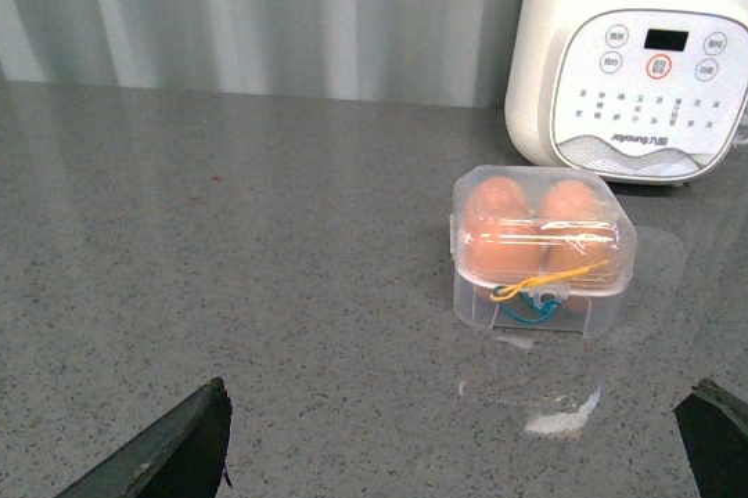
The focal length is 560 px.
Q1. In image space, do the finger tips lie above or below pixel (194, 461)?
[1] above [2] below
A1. 1

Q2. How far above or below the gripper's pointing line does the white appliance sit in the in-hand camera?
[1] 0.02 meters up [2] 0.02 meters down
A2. 1

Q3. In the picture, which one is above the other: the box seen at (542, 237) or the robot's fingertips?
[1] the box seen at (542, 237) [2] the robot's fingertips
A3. 1

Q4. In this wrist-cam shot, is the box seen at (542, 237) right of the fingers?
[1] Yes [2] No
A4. 1

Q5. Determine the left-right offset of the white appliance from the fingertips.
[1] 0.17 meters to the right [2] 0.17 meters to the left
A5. 1

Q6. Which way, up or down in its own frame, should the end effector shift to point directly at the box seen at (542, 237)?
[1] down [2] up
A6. 1

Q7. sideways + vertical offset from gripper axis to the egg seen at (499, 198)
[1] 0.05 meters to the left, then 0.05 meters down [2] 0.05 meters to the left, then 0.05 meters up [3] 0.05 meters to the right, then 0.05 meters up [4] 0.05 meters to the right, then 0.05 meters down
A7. 4

